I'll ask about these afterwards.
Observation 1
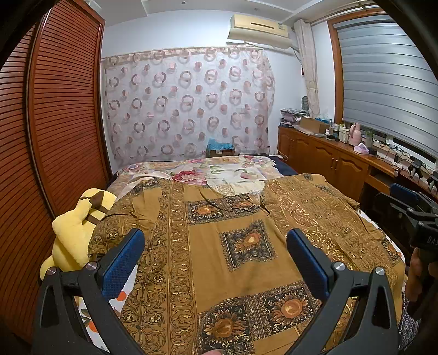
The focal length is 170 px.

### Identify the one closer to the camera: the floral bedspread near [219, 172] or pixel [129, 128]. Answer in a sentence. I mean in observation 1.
The floral bedspread near [219, 172] sits closer.

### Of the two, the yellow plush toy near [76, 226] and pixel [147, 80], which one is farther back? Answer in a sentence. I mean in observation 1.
Pixel [147, 80] is the farther one.

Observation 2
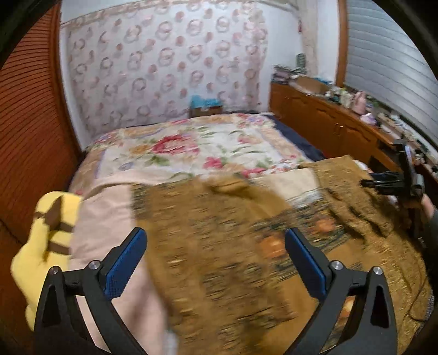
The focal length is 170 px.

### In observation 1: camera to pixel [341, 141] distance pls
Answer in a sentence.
It's roughly 139 cm from the lens.

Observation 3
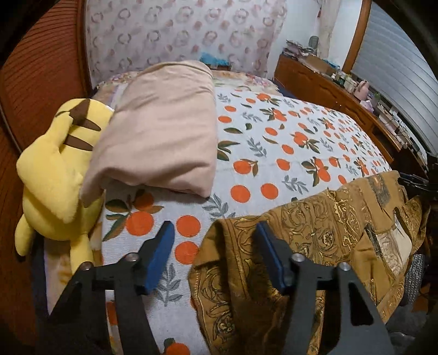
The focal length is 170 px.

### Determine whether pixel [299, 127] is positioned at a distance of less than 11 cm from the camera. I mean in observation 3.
Nope.

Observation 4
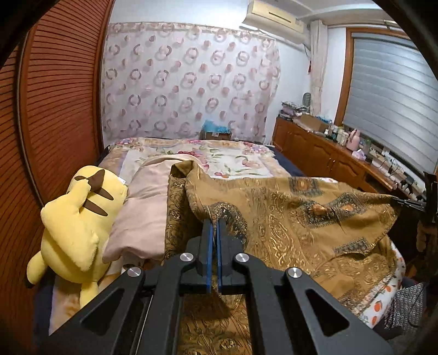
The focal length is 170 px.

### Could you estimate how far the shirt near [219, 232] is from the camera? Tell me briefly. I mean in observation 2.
Estimated at 20 cm.

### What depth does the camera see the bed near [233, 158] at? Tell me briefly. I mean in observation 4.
120 cm, roughly.

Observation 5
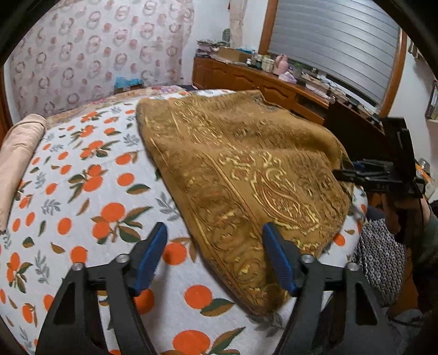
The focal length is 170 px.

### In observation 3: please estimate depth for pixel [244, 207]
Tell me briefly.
16 cm, roughly.

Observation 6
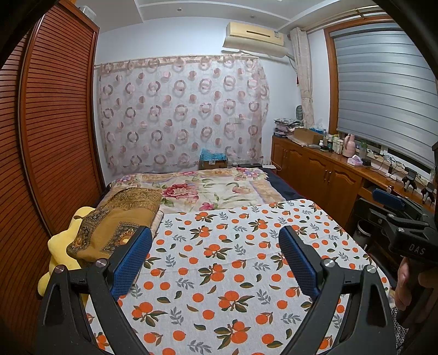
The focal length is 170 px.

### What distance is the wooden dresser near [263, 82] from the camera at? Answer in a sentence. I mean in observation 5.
The wooden dresser near [263, 82] sits about 122 cm away.

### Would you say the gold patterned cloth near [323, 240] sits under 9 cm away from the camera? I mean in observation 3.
Nope.

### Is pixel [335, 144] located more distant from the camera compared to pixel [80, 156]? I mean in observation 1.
Yep.

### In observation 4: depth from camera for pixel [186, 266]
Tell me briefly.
Roughly 7 cm from the viewpoint.

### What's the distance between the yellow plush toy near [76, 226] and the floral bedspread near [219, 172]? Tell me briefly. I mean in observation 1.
Roughly 102 cm in a straight line.

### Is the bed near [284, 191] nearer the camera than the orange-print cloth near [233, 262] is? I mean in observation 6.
Nope.

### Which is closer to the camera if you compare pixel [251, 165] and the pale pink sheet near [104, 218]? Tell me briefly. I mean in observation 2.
the pale pink sheet near [104, 218]

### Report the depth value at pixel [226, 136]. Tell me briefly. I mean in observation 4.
Roughly 189 cm from the viewpoint.

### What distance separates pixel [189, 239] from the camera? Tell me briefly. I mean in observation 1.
Looks like 30 cm.

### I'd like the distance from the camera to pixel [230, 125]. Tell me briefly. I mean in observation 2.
Depth: 111 cm.

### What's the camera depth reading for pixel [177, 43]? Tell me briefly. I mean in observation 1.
Roughly 150 cm.

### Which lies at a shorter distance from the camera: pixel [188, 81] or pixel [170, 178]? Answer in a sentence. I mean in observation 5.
It looks like pixel [170, 178] is nearer.

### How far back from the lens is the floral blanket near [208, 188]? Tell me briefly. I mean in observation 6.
122 cm.

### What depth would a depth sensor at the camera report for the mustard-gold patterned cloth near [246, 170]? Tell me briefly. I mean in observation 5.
16 cm, roughly.

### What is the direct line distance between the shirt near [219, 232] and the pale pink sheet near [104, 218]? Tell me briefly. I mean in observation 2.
Approximately 15 cm.

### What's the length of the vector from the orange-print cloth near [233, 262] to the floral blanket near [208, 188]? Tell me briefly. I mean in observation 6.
Estimated: 90 cm.

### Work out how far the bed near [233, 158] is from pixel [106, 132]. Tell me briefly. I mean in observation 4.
Estimated: 161 cm.

